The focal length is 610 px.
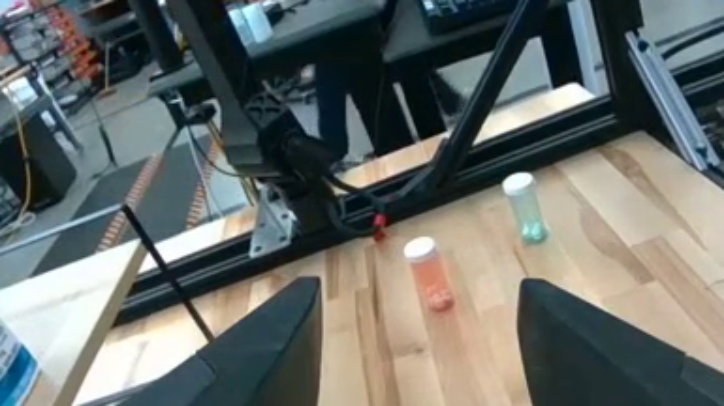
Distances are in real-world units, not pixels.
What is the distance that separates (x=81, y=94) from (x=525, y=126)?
469.9 cm

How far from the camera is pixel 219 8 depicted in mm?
560

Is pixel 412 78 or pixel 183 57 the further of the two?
pixel 183 57

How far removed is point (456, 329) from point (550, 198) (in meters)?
0.183

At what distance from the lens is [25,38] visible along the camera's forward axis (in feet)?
14.508

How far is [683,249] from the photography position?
1.527 feet

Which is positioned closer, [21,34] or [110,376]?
[110,376]

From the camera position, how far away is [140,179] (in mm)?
3741

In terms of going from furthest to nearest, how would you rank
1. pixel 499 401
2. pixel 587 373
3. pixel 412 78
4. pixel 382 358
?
pixel 412 78 > pixel 382 358 > pixel 499 401 > pixel 587 373

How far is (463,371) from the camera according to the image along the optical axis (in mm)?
447

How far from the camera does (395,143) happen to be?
43.18 inches

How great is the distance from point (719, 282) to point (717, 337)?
0.171 ft

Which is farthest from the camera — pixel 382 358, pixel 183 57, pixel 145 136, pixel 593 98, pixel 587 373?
pixel 145 136

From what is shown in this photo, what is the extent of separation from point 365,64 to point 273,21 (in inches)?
8.94

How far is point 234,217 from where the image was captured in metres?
0.816

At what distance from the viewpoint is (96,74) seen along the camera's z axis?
475.3 cm

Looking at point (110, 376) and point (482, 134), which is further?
point (482, 134)

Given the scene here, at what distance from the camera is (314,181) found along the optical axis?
648 mm

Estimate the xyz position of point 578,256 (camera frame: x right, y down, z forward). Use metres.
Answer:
(0.179, 0.044, 0.504)

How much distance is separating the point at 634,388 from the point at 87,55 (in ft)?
17.104

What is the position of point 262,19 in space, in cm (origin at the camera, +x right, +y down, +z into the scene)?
(-17.4, -32.0, 105.9)

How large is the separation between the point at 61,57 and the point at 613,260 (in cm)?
490.8

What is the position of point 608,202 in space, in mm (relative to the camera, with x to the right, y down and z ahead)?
(223, -1, 550)
